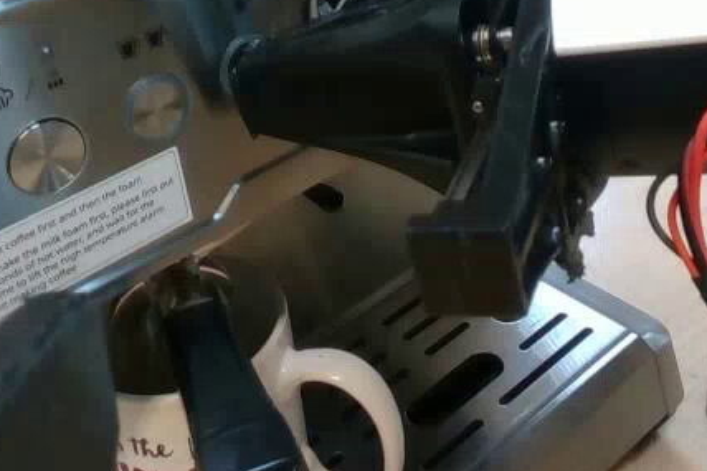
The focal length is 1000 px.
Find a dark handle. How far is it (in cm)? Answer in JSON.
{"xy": [248, 458], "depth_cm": 25.2}
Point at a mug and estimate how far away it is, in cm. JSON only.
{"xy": [157, 470], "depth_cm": 35.5}
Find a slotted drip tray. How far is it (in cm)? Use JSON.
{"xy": [572, 379], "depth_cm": 46.1}
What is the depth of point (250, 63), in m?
0.262
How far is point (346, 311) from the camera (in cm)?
50.4
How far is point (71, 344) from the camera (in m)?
0.105
